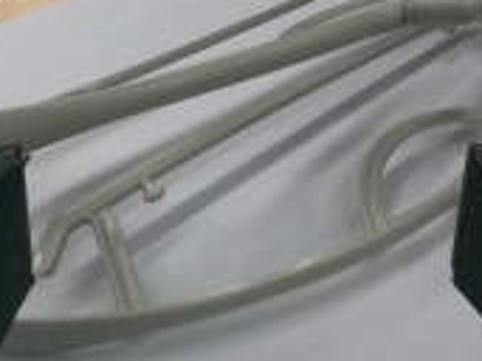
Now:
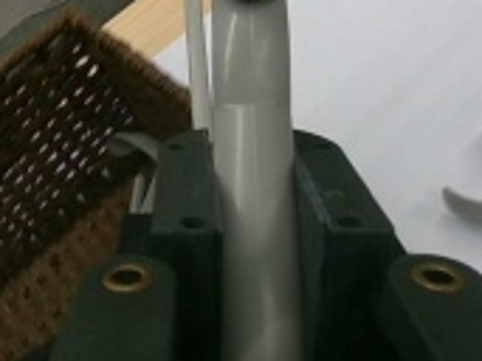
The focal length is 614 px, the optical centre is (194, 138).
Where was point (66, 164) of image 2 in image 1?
out of view
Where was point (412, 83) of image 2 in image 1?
hidden
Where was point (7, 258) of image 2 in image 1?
out of view
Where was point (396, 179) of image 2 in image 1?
out of view
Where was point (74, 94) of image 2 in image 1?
out of view
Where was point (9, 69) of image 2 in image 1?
out of view
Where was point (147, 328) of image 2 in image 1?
on the gripper
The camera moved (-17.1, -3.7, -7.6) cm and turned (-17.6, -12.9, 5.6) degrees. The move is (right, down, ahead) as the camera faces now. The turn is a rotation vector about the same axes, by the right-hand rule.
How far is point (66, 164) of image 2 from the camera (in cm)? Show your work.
Same point in image 1: out of view, so can't triangulate
Depth ≈ 39.4 cm
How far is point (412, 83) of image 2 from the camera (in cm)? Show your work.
Same point in image 1: hidden, so can't triangulate
Depth ≈ 39.7 cm
